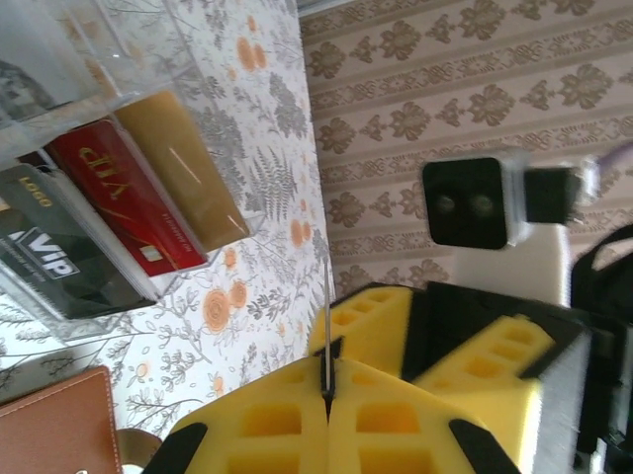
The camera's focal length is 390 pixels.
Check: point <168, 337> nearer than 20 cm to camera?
no
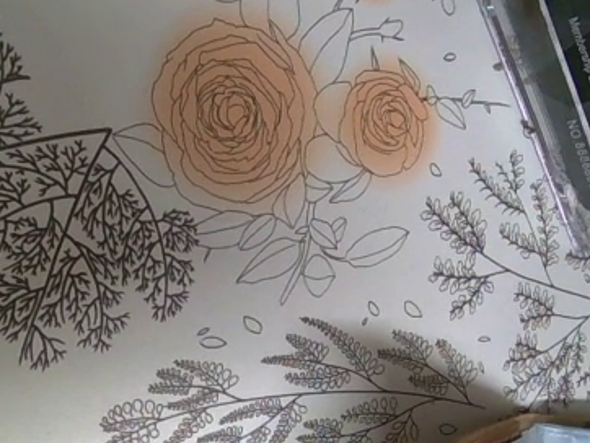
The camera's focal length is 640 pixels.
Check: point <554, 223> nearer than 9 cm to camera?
no
